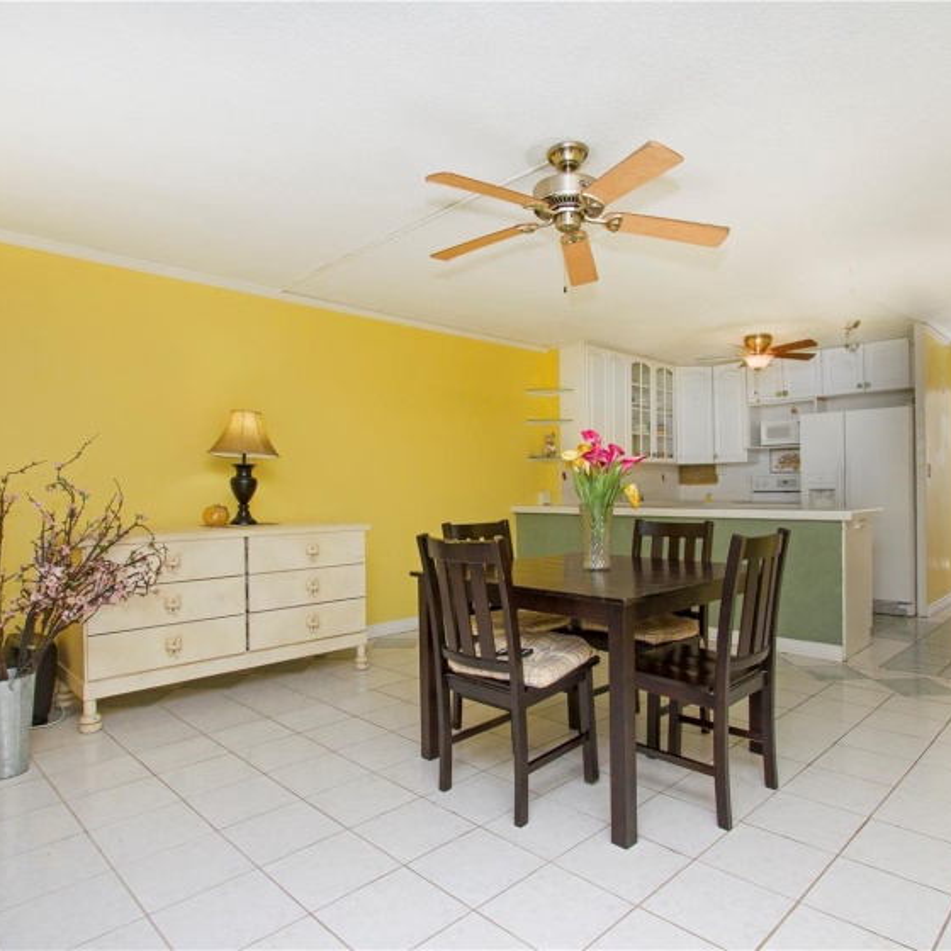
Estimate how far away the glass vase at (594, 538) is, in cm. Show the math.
Opposite edges: (595, 507), (595, 571)
Real size ~ 26.0 cm
Apparent size = 571 - 507 = 64 px
Focal length ~ 660 px
Depth = focal length * real size / apparent size = 660 * 26.0 / 64 = 268.1 cm
